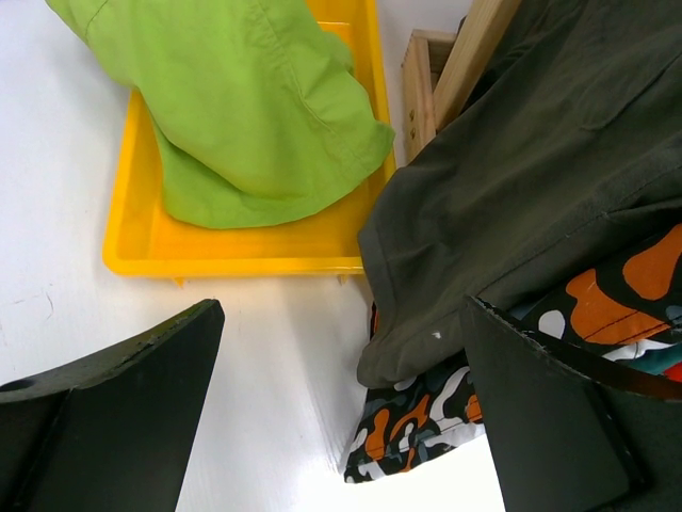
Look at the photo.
Checking: how far is the spot at pixel column 296, row 381 from my camera right now? It's about 0.357 metres away.
Find the yellow tray. Give the pixel, then the depth in metres. column 139, row 251, 0.365 metres
How much distance separates the camera from the table at column 266, row 353? Around 0.364 metres.
